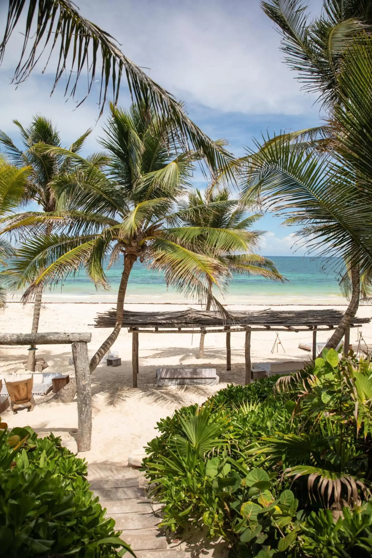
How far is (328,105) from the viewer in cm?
658

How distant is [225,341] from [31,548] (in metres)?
17.0

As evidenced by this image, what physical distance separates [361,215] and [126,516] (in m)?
3.81

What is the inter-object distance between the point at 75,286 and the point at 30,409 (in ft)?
122

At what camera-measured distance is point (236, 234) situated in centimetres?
799

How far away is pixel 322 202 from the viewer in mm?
3623

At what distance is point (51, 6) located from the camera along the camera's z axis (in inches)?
100

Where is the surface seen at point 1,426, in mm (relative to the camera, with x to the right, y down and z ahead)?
(-1551, 1243, 3002)

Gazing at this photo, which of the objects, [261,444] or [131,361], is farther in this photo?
[131,361]

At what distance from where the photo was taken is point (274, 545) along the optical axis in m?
2.88

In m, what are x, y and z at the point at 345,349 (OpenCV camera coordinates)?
(5.54, 2.43, 12.38)

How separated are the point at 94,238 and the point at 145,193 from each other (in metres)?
1.64

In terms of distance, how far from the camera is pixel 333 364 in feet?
11.0

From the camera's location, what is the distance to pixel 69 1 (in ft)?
8.54

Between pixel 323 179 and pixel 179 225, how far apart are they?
5.85 metres

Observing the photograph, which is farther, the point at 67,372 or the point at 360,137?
the point at 67,372

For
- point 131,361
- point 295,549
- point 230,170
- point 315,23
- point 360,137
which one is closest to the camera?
point 295,549

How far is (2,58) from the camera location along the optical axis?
2.36 meters

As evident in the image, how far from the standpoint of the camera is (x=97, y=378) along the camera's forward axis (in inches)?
461

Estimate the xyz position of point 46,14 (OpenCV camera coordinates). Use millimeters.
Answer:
(-998, -1886, 2541)

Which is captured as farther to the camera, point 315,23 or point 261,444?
point 315,23

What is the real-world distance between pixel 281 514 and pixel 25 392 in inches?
291

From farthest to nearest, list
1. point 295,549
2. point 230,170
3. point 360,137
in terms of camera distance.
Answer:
point 230,170 > point 360,137 > point 295,549
